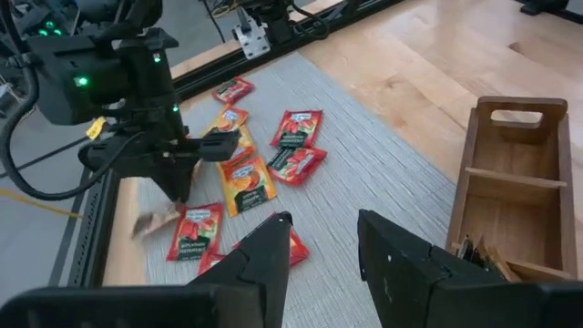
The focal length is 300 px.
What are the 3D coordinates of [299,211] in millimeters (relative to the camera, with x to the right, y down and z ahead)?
(6, 53, 348)

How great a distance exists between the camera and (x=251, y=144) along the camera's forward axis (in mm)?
444

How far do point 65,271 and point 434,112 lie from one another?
1939 millimetres

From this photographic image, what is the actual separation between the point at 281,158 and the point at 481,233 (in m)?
0.25

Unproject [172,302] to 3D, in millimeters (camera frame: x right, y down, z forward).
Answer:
(-15, 16, 35)

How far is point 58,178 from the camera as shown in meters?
2.15

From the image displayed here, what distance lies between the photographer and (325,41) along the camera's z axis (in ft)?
1.89

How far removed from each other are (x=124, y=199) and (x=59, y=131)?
9.417ft

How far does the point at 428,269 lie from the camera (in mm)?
62

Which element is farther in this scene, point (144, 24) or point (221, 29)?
point (221, 29)

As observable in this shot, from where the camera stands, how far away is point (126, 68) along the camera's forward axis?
301mm

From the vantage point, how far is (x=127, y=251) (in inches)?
15.46

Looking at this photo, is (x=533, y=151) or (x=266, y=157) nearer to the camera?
(x=533, y=151)

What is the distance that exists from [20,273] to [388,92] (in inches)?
86.64

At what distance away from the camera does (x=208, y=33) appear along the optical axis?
2965 mm

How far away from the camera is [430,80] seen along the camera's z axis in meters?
0.42

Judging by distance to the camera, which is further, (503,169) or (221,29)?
(221,29)

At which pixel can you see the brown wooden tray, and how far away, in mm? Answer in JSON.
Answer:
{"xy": [547, 182], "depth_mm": 238}
